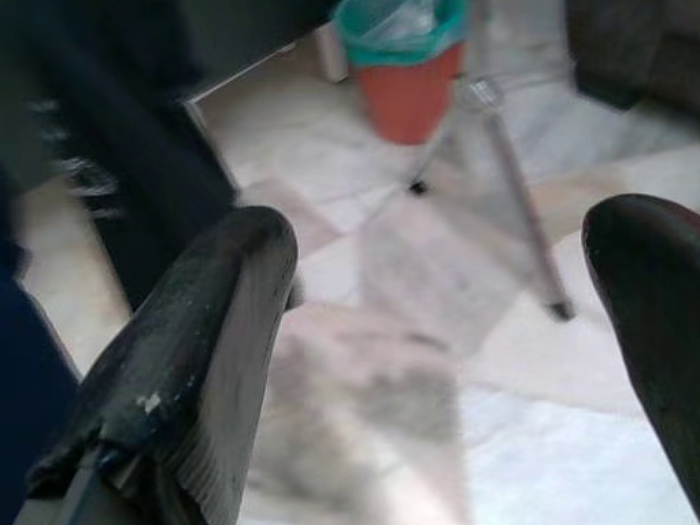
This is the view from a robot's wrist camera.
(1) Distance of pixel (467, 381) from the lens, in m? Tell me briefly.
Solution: The distance between the lens and pixel (467, 381) is 0.817 metres.
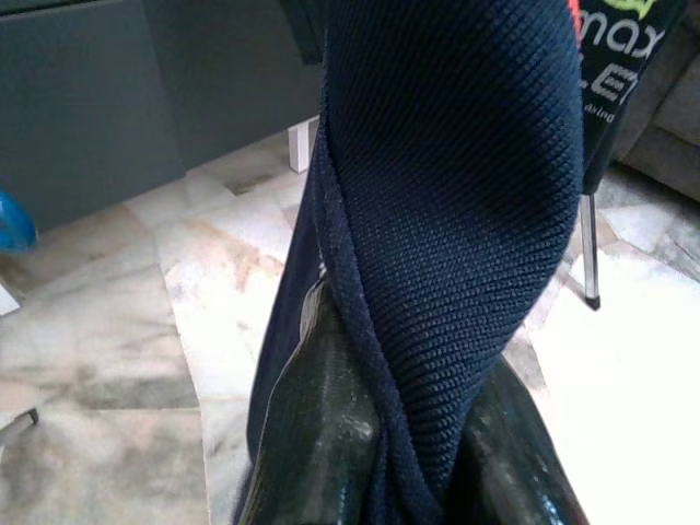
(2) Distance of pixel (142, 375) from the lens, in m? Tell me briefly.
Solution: The distance between the lens and pixel (142, 375) is 0.798 metres.
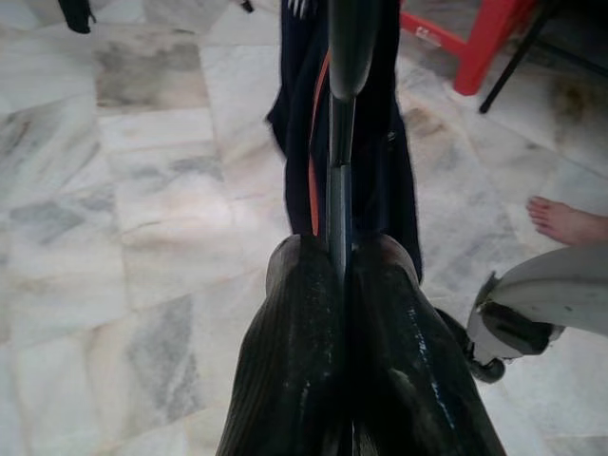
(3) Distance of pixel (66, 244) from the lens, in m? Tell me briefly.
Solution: The distance between the lens and pixel (66, 244) is 0.907 metres.
